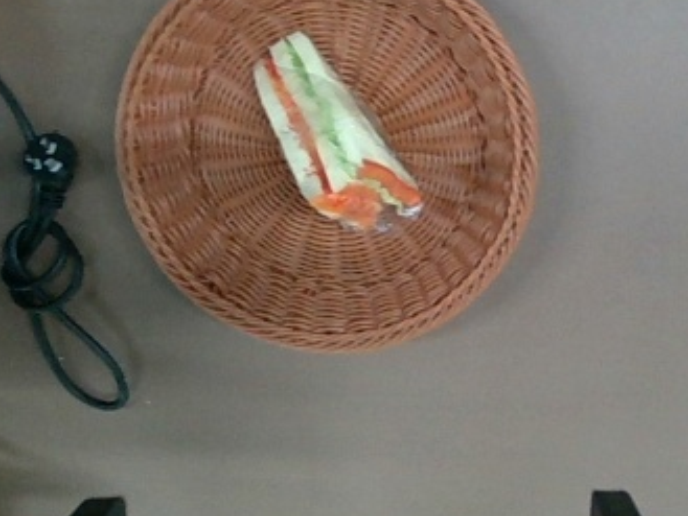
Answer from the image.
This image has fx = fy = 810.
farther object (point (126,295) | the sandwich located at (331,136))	point (126,295)
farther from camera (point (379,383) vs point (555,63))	point (379,383)
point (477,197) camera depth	58.6 cm
